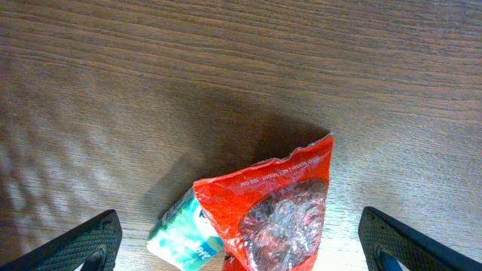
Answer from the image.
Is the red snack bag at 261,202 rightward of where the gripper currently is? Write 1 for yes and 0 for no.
1
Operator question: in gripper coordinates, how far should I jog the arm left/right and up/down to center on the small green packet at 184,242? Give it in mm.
left: 46, then down: 93
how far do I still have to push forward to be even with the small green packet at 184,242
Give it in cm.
6.9
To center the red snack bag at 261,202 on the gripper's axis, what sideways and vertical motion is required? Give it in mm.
right: 14, then down: 36
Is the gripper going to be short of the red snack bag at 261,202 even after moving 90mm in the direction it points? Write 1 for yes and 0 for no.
0
